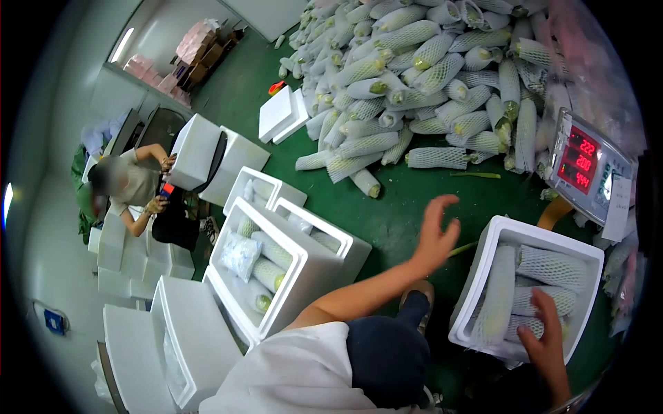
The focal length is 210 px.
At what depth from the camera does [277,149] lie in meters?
1.209

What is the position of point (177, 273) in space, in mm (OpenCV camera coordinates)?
(-1077, 498, 1172)

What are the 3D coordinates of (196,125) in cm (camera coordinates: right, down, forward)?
(-70.2, -41.3, 91.5)

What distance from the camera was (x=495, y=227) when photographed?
307 millimetres

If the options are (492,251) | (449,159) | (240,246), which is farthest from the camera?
(449,159)

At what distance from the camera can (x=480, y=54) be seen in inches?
13.94

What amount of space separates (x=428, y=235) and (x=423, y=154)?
392 mm

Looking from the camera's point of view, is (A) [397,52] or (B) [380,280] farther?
(A) [397,52]

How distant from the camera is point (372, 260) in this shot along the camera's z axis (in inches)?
28.20

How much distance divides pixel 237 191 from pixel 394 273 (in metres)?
0.839

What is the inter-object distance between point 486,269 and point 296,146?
1.025 meters

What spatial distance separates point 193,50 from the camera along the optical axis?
3.237 metres

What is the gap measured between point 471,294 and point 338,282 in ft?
1.257

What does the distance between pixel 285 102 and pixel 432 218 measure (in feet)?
3.698

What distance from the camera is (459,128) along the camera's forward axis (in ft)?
1.651

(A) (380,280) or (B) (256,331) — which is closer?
(A) (380,280)

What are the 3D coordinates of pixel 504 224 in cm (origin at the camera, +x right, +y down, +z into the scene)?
(33.3, 3.9, 29.8)

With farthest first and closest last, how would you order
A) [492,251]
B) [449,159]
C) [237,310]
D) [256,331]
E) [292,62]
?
1. [292,62]
2. [449,159]
3. [237,310]
4. [256,331]
5. [492,251]

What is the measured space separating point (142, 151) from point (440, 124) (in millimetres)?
1476

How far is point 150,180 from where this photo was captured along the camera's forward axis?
996mm

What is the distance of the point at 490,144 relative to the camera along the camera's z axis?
481mm

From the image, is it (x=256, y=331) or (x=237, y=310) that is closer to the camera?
(x=256, y=331)

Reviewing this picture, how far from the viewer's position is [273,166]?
1.159m
